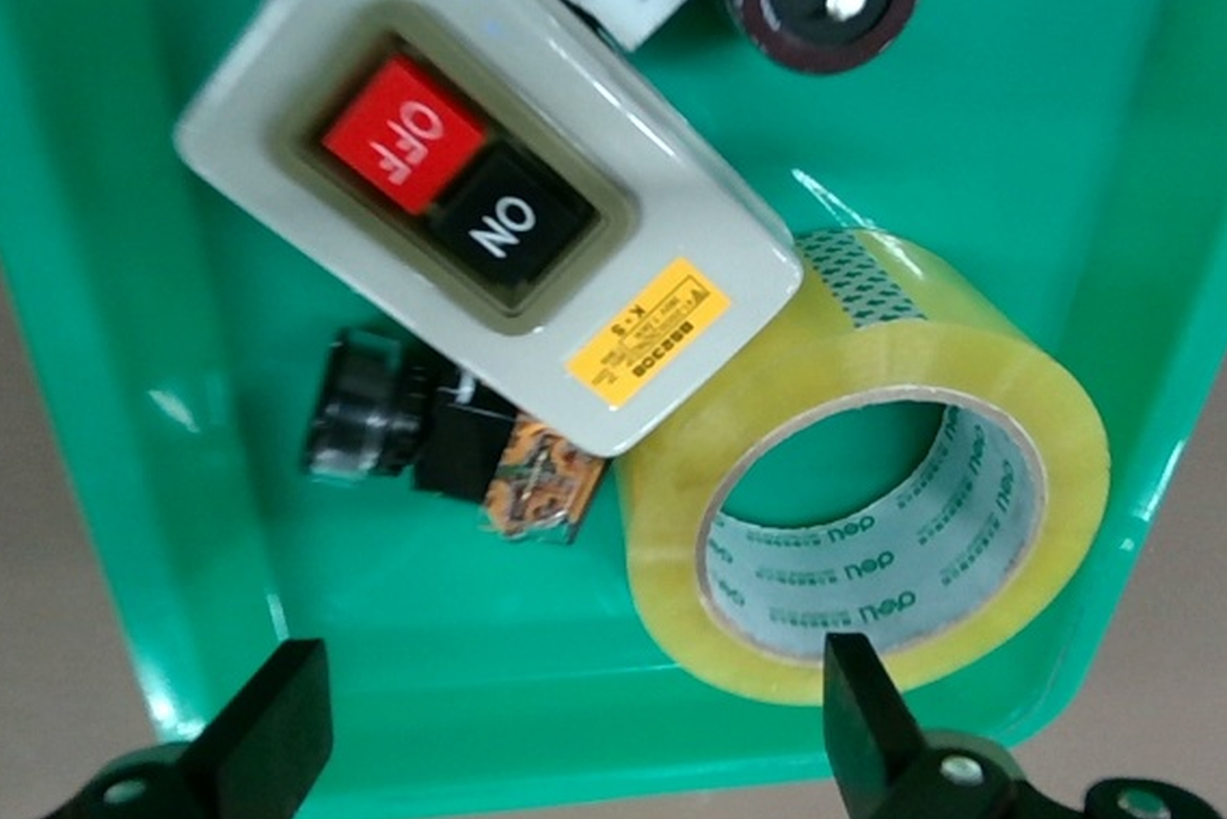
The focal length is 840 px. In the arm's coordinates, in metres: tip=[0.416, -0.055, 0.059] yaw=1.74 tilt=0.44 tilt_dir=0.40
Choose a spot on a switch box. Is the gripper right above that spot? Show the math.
Switch box: pixel (476, 197)
Where the gripper would land: (571, 512)
Offset right in the image ~ -0.012 m
Offset up in the image ~ 0.087 m
Image right, in the arm's axes = (cos(yaw), sin(yaw)) = (cos(1.74), sin(1.74)) = (-0.168, 0.986)
Image up, in the arm's axes = (-sin(yaw), cos(yaw)) = (-0.986, -0.168)
Move = offset right * image right + offset up * image up = -0.012 * (-0.168, 0.986) + 0.087 * (-0.986, -0.168) = (-0.084, -0.026) m
Target = tip + move = (0.416, -0.055) + (-0.084, -0.026) = (0.332, -0.081) m
Length of the move = sqrt((-0.084)**2 + (-0.026)**2) = 0.088 m
Lined up (within 0.02 m)? 0.088 >= 0.02, so no
